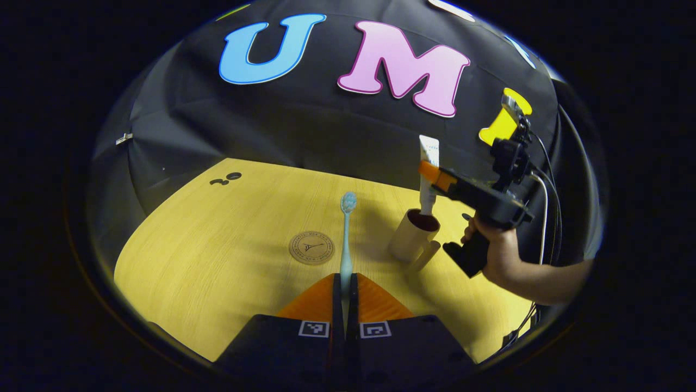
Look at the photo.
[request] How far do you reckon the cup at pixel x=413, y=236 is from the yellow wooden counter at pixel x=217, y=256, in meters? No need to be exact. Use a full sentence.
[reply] In the real scene, the cup at pixel x=413, y=236 and the yellow wooden counter at pixel x=217, y=256 are separated by 0.36m, point to point.
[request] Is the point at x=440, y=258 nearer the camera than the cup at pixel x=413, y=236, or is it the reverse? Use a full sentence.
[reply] Between the point at x=440, y=258 and the cup at pixel x=413, y=236, the one that comes first in depth is the cup at pixel x=413, y=236.
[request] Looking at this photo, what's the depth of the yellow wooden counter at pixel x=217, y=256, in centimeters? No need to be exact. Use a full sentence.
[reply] Seen from the camera, the yellow wooden counter at pixel x=217, y=256 lies at a depth of 23cm.
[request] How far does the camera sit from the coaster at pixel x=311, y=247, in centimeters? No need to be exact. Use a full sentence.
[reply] The depth of the coaster at pixel x=311, y=247 is 31cm.
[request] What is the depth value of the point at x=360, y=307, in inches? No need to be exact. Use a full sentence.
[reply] Relative to the camera, the point at x=360, y=307 sits at a depth of 4in.
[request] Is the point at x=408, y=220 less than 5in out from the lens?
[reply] no
